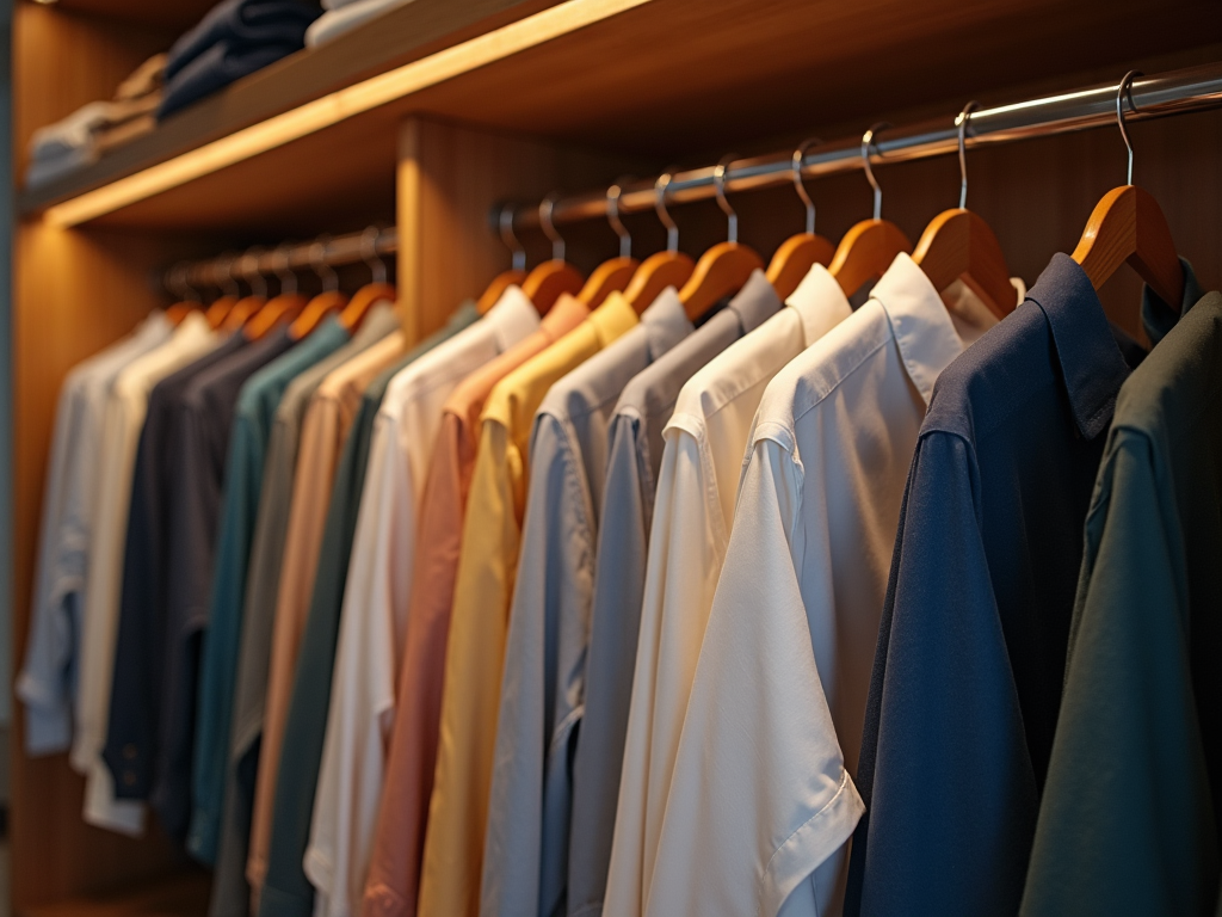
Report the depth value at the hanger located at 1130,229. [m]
1.379 m
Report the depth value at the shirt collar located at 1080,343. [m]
1.314 m
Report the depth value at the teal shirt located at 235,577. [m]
1.918 m
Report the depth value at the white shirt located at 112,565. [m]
2.139 m
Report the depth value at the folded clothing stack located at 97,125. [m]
2.236 m
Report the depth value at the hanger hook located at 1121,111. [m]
1.385 m
